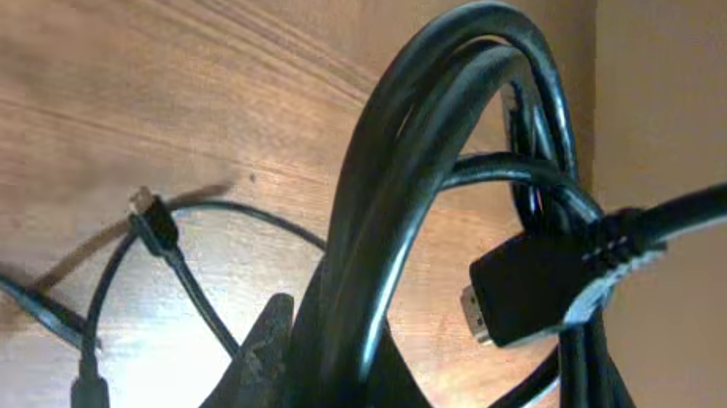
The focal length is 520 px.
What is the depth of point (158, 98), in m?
0.29
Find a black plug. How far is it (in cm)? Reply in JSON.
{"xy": [544, 277], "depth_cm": 12.2}
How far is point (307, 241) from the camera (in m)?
0.37
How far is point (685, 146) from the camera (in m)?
0.76
